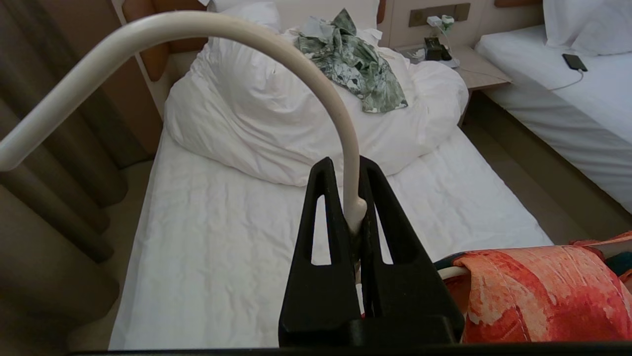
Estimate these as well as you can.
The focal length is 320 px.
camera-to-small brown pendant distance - not in the image
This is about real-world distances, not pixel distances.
the spot at pixel (183, 208) → the spot at pixel (44, 221) length - 25 inches
green leafy-print garment visible - true
